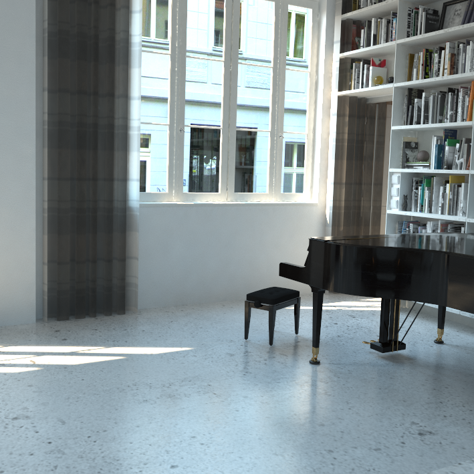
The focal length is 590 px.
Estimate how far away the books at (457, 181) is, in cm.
485.2
